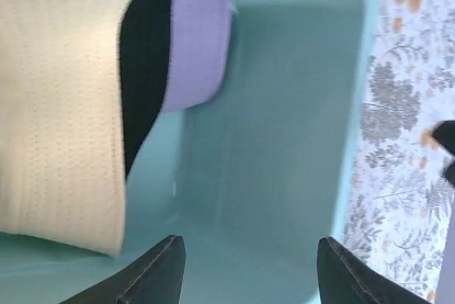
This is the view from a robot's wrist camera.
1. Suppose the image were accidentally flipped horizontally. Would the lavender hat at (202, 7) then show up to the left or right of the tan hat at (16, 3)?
left
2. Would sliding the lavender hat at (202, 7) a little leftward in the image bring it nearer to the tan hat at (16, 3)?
yes
